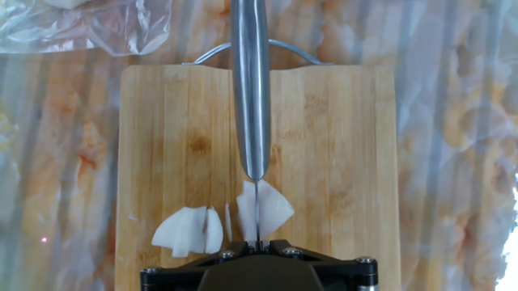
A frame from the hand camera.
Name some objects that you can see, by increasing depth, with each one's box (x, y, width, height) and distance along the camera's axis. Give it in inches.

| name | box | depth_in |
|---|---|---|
| white onion piece | [205, 207, 18, 47] | 11.5 |
| white onion piece | [151, 206, 56, 51] | 11.5 |
| white onion piece | [237, 180, 58, 61] | 11.6 |
| wooden cutting board | [116, 65, 285, 226] | 12.1 |
| clear plastic bag | [0, 0, 172, 57] | 13.0 |

